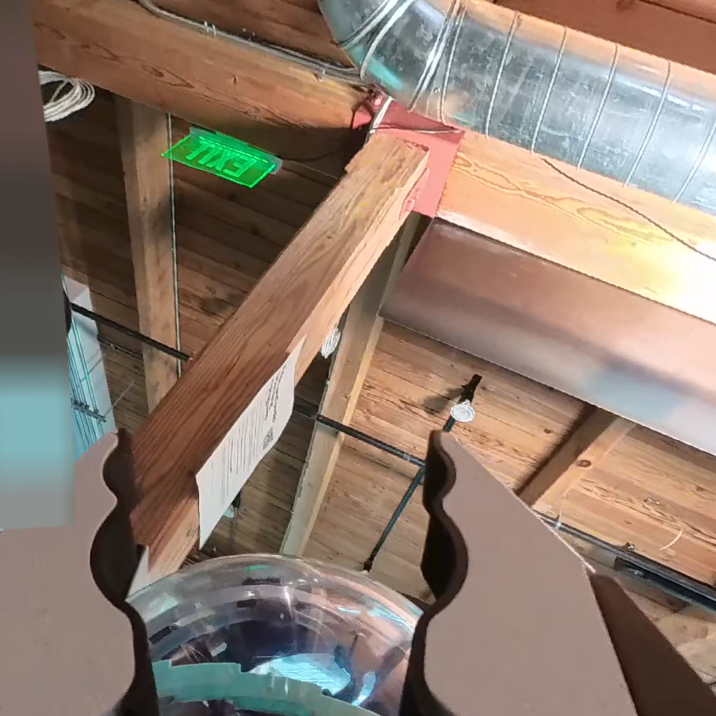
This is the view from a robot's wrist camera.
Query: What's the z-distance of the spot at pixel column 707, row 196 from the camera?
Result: 162.7 cm.
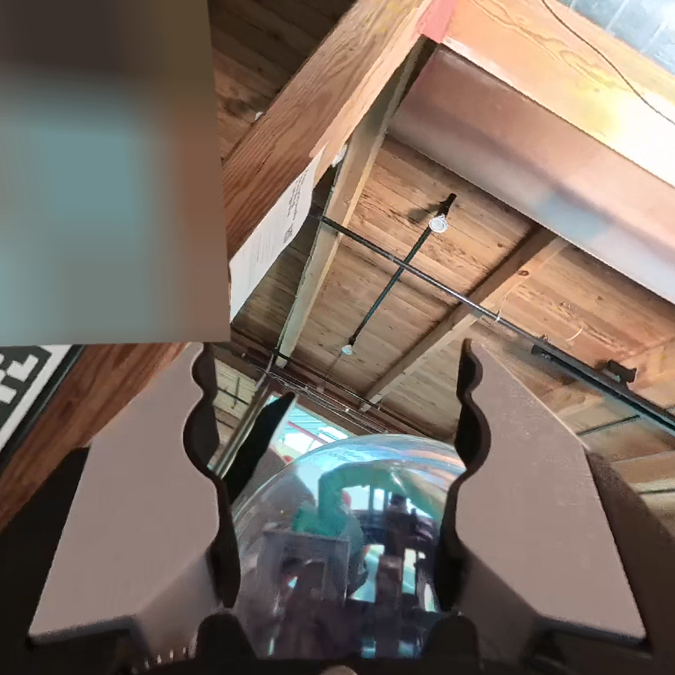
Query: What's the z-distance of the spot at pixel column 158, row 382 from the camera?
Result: 10.7 cm.
